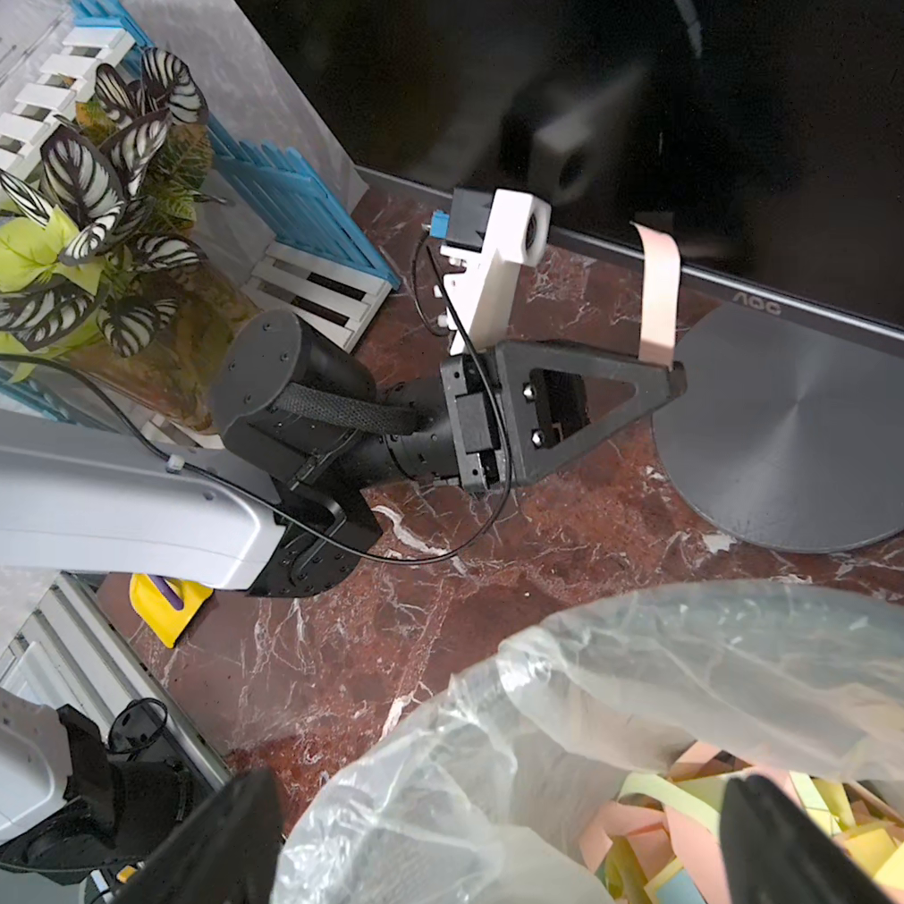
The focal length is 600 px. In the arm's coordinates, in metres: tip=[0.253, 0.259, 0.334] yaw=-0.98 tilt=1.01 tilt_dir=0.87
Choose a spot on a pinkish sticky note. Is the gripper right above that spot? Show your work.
Pinkish sticky note: pixel (696, 845)
Where the gripper would land: (719, 798)
Gap right in the image ~ -0.006 m
Gap up in the image ~ -0.019 m
Image right, in the arm's axes = (cos(yaw), sin(yaw)) = (cos(-0.98), sin(-0.98)) = (0.557, -0.830)
Image up, in the arm's axes = (-sin(yaw), cos(yaw)) = (0.830, 0.557)
Move = gap right * image right + gap up * image up = -0.006 * (0.557, -0.830) + (-0.019) * (0.830, 0.557) = (-0.019, -0.006) m
Goal = tip + move = (0.253, 0.259) + (-0.019, -0.006) = (0.234, 0.253) m
Distance to move = sqrt((-0.019)**2 + (-0.006)**2) = 0.01992 m
Lined up (within 0.02 m)? 0.01992 < 0.02, so yes
